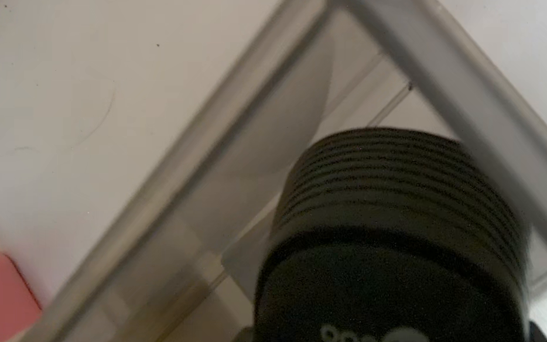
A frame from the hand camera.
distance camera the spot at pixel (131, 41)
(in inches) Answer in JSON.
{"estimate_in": 10.9}
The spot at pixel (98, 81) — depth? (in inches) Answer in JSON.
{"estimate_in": 11.9}
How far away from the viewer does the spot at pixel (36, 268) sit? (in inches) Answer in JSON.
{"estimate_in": 15.6}
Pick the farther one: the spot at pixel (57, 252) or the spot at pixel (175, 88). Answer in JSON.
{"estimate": "spot at pixel (57, 252)"}
